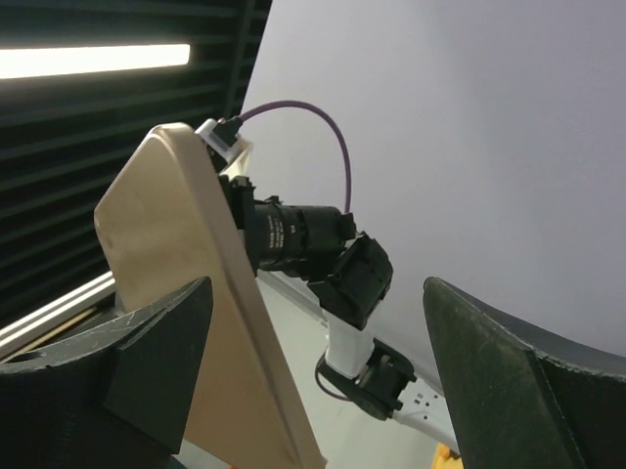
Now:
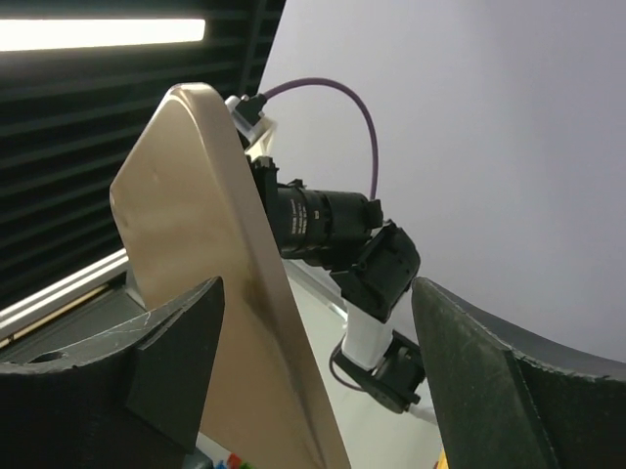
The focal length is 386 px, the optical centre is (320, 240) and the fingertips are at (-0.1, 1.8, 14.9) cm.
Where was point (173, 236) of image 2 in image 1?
[158, 257]
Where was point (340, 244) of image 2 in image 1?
[316, 256]
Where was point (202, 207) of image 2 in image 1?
[182, 231]
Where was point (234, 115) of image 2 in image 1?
[211, 137]
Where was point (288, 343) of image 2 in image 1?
[262, 350]
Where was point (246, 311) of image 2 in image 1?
[223, 322]
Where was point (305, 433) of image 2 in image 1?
[283, 435]
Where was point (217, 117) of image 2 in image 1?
[193, 152]
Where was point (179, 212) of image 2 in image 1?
[162, 236]
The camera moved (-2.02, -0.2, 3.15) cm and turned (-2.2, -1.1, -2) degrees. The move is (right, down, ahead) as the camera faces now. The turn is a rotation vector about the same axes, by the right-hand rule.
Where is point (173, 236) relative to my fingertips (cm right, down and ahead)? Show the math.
Same point in image 1: (158, 257)
Lens distortion: too large to triangulate
Depth ≈ 19.5 cm
Right of the camera = (x − centre x) × depth ÷ focal length = (173 − 320) × 19.5 ÷ 386 = -7.4 cm
Down from the camera = (y − centre y) × depth ÷ focal length = (236 − 240) × 19.5 ÷ 386 = -0.2 cm
From the fingertips = (right, down, depth) − fingertips = (-7.4, -0.2, 19.5) − (-0.1, 1.8, 14.9) = (-7.3, -2.0, 4.6) cm
Is that point where the fingertips would close? no
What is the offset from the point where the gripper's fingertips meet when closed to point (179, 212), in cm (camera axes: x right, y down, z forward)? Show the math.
Same point in image 1: (162, 236)
Lens distortion: small
With the camera's turn undone = (162, 236) rotated by (2.2, 1.1, 2) degrees = (171, 216)
Parallax in x = 171 − 179 = -8 px, too small to triangulate
Depth ≈ 17.9 cm
Right of the camera = (x − centre x) × depth ÷ focal length = (179 − 320) × 17.9 ÷ 386 = -6.5 cm
Down from the camera = (y − centre y) × depth ÷ focal length = (212 − 240) × 17.9 ÷ 386 = -1.3 cm
From the fingertips = (right, down, depth) − fingertips = (-6.5, -1.3, 17.9) − (-0.1, 1.8, 14.9) = (-6.4, -3.1, 3.0) cm
Is that point where the fingertips would close? no
